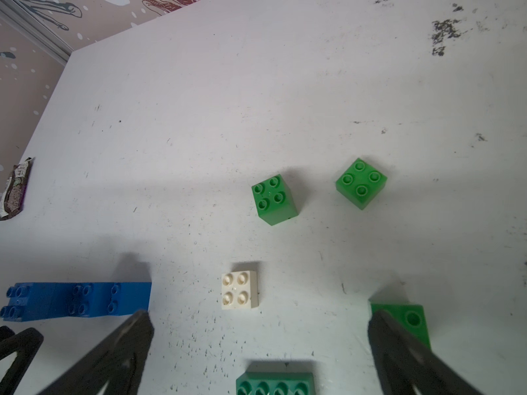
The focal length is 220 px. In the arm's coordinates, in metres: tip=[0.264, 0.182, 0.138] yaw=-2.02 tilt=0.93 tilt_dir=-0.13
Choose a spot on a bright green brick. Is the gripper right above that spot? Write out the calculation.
Bright green brick: pixel (295, 379)
Going straight down, the gripper lands at: (314, 308)
Error right in the image ~ -0.017 m
Error up in the image ~ -0.048 m
Image right, in the arm's axes = (cos(yaw), sin(yaw)) = (cos(-2.02), sin(-2.02)) = (-0.434, -0.901)
Image up, in the arm's axes = (-sin(yaw), cos(yaw)) = (0.901, -0.434)
Move = error right * image right + error up * image up = -0.017 * (-0.434, -0.901) + (-0.048) * (0.901, -0.434) = (-0.036, 0.036) m
Target = tip + move = (0.264, 0.182) + (-0.036, 0.036) = (0.228, 0.218) m
Length of the move = sqrt((-0.036)**2 + 0.036**2) = 0.051 m
Lined up (within 0.02 m)? 0.051 >= 0.02, so no
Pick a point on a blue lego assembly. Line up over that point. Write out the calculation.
Blue lego assembly: pixel (38, 301)
Going straight down, the gripper lands at: (314, 308)
Error right in the image ~ -0.244 m
Error up in the image ~ 0.004 m
Image right, in the arm's axes = (cos(yaw), sin(yaw)) = (cos(-2.02), sin(-2.02)) = (-0.434, -0.901)
Image up, in the arm's axes = (-sin(yaw), cos(yaw)) = (0.901, -0.434)
Move = error right * image right + error up * image up = -0.244 * (-0.434, -0.901) + 0.004 * (0.901, -0.434) = (0.109, 0.218) m
Target = tip + move = (0.264, 0.182) + (0.109, 0.218) = (0.373, 0.400) m
Length of the move = sqrt(0.109**2 + 0.218**2) = 0.244 m
Lined up before the move (within 0.02 m)? 0.244 >= 0.02, so no
